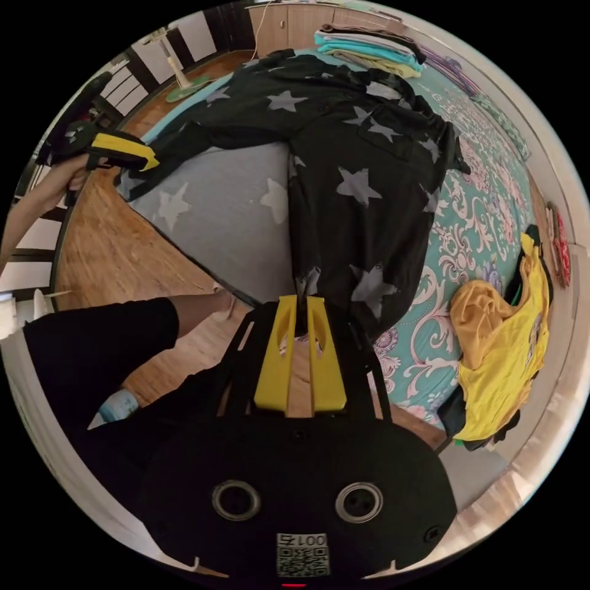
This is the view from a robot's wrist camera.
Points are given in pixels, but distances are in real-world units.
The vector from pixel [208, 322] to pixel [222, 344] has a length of 5.8 inches.
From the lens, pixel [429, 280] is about 10.4 inches away.
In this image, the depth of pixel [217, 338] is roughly 36.5 inches.
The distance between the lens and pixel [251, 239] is 9.3 inches.
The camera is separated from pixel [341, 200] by 9.4 inches.
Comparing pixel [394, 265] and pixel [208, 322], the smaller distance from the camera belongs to pixel [394, 265].
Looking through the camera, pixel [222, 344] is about 36.7 inches away.
